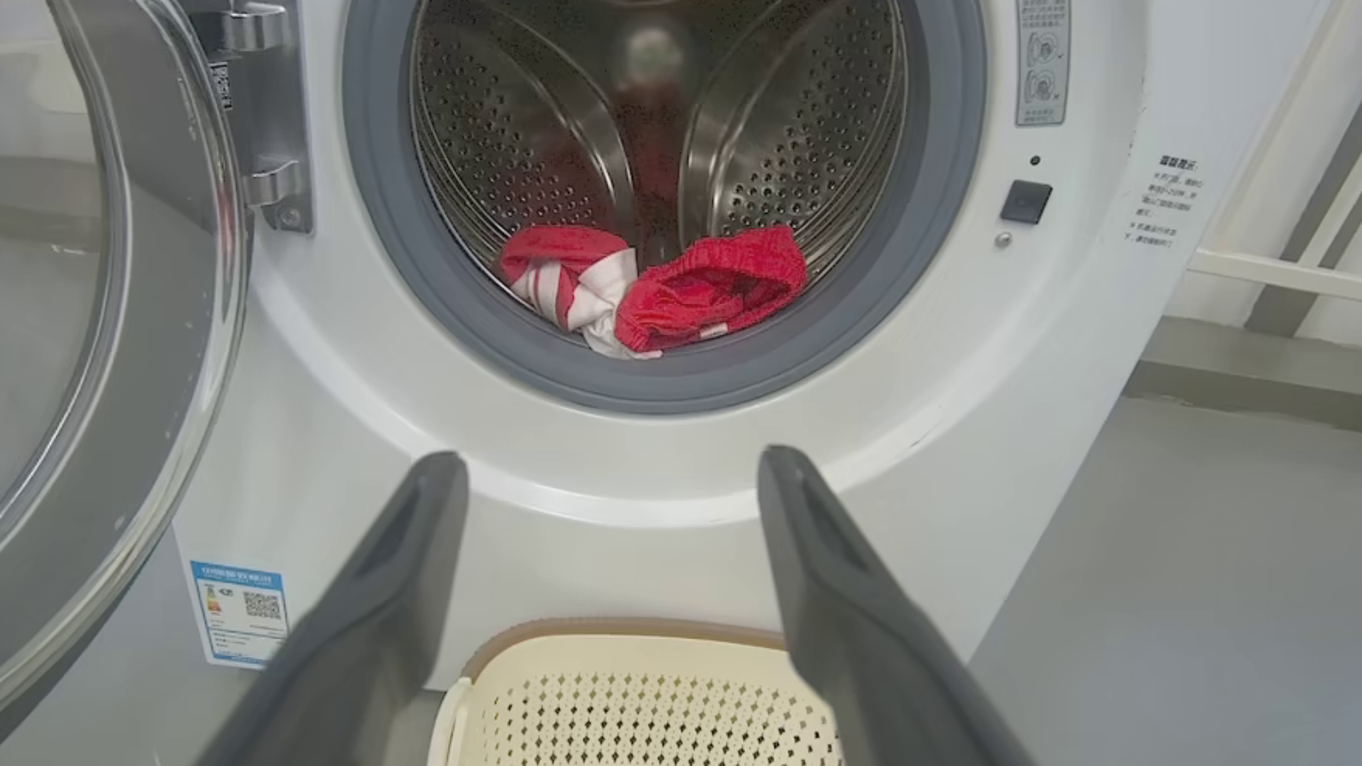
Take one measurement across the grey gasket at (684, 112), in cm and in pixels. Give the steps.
Real size ≈ 33.3 cm
Edges: (343, 112), (982, 112)
Size in pixels = 982 - 343 = 639 px
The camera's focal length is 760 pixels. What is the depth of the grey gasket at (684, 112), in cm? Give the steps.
Distance from the camera = focal length × real size / size in pixels = 760 × 33.3 / 639 = 39.6 cm
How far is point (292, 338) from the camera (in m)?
0.45
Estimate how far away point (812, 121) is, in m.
0.70
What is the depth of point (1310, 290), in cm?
134.1
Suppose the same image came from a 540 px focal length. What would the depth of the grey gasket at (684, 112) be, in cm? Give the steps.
Distance from the camera = focal length × real size / size in pixels = 540 × 33.3 / 639 = 28.1 cm
